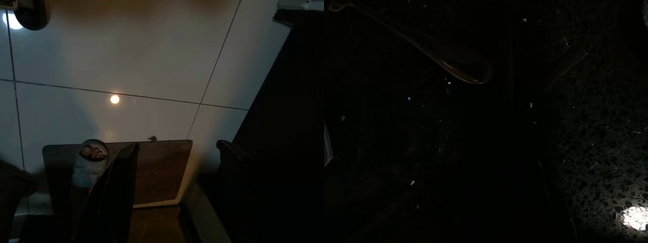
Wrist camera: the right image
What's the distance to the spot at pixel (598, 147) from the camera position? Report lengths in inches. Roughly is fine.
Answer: Close to 4 inches.
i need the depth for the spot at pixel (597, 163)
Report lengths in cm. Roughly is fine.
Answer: 11 centimeters.
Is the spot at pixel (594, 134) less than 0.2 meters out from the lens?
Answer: Yes
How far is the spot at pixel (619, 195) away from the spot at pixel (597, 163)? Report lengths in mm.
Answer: Roughly 19 millimeters in a straight line.
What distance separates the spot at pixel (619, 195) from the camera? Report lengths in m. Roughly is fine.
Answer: Approximately 0.11 meters.
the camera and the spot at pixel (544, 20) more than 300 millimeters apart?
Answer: No
